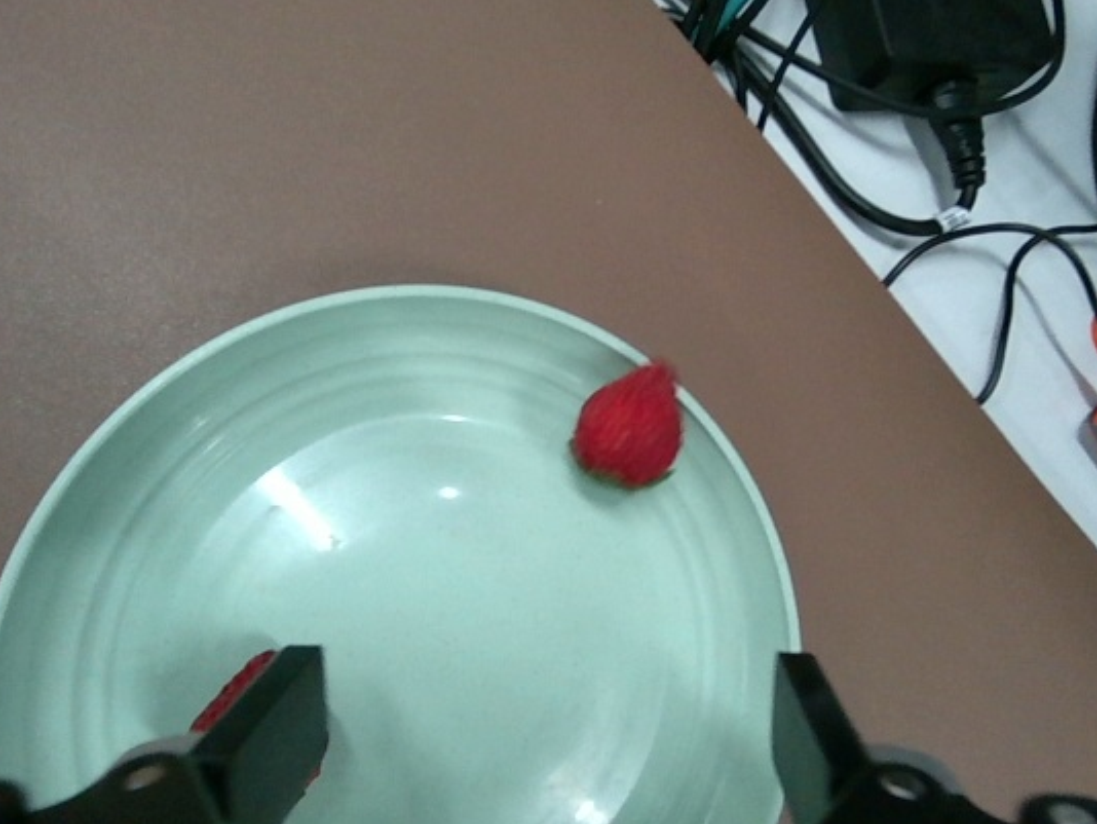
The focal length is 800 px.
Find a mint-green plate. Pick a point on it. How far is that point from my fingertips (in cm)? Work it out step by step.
Where the fingertips would meet: at (550, 700), depth: about 16.4 cm
Mint-green plate: at (350, 477), depth: about 21.8 cm
Ahead = object depth - fingertip depth = 21.8 - 16.4 = 5.4 cm
Right of the fingertips: about -5.8 cm
Down from the fingertips: about -4.1 cm
Straight-line distance = sqrt(ahead^2 + right^2 + down^2) = sqrt(5.4^2 + (-5.8)^2 + (-4.1)^2) = 8.9 cm
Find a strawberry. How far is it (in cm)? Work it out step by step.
Position in the image: (627, 430)
Edges: (577, 459), (678, 408)
Size in the image = sqrt((678 - 577)^2 + (459 - 408)^2) = 113 px
True size: about 3.2 cm
Depth = focal length * true size / size in the image = 800 * 3.2 / 113 = 22.7 cm
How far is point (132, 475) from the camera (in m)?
0.192
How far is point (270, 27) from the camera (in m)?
0.239
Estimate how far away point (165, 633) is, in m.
0.197
